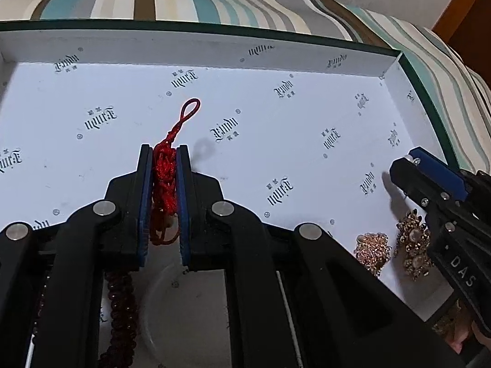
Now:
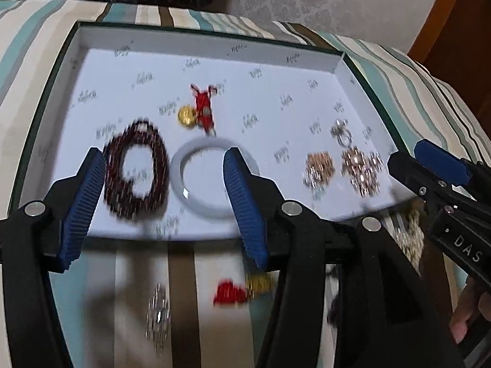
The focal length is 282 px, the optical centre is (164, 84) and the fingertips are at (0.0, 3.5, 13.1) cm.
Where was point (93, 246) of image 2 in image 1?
out of view
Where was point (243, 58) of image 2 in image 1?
[265, 64]
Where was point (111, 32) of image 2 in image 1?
[46, 35]
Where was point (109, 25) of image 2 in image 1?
[42, 25]
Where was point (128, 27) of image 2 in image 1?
[72, 26]
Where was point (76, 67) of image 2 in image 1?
out of view
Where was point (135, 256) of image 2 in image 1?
out of view
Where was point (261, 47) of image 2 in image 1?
[294, 48]
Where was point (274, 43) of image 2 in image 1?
[311, 41]
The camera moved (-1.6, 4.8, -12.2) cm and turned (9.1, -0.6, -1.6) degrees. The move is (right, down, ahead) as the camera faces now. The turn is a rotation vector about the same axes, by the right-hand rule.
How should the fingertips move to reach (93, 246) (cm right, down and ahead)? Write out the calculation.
Same point in image 1: out of view, so can't triangulate
Depth ≈ 15.2 cm
Right of the camera ≈ -4.5 cm
Down from the camera ≈ 10.1 cm
From the fingertips = (right, down, depth) - fingertips = (-4.5, 10.1, 15.2) - (0.0, 3.5, 13.1) = (-4.5, 6.6, 2.1) cm
Would the fingertips close on that exact spot? no
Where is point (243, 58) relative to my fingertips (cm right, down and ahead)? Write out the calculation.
Same point in image 1: (265, 64)
Lens distortion: small
Corrected for the turn = (265, 64) rotated by (-9.1, 0.6, 1.6) degrees = (268, 112)
Disparity in y = 112 - 58 = 54 px
Pixels from centre = 112 - 84 = 28 px
Depth = (focal length · move down - pixels from centre · move ahead) / disparity = (282 · 4.8 - 28 · (-12.2)) / 54 = (1353.6 - (-341.6)) / 54 = 1695.2 / 54 = 31.4 cm
Right of the camera ≈ 9.0 cm
Down from the camera ≈ -3.1 cm
From the fingertips = (right, down, depth) - fingertips = (9.0, -3.1, 31.4) - (0.0, 3.5, 13.1) = (9.0, -6.6, 18.3) cm
Would the fingertips close on that exact spot? no
